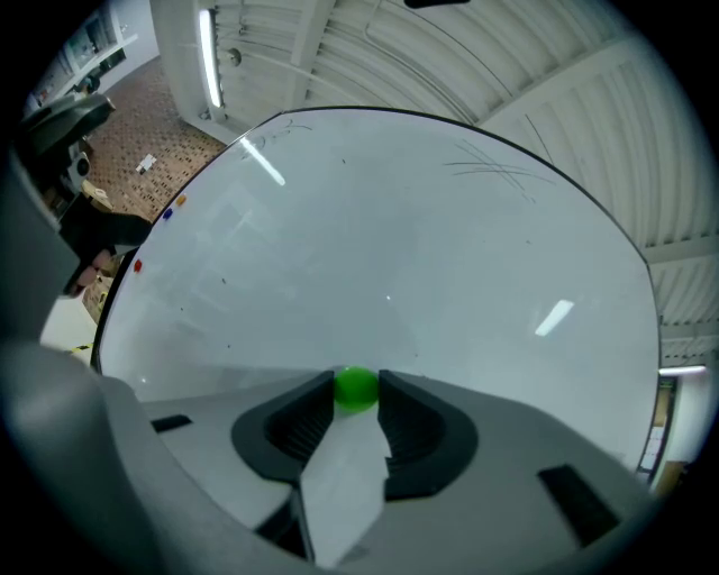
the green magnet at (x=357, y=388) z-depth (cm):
10.3
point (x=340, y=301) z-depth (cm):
12.8
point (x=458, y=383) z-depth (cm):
9.8
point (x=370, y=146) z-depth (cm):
21.1
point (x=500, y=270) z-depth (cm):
12.5
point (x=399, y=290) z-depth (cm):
12.7
